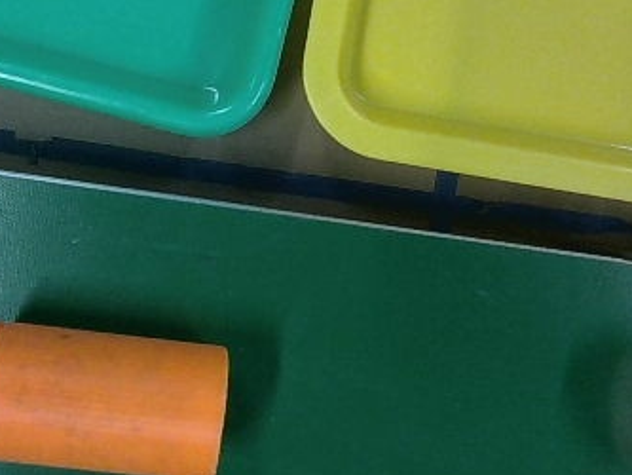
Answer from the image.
* **the spot at pixel (x=547, y=268) depth (from camera):** 33 centimetres.
* **the spot at pixel (x=29, y=333) camera depth:** 29 centimetres.
* **the spot at pixel (x=610, y=274) camera distance:** 34 centimetres.
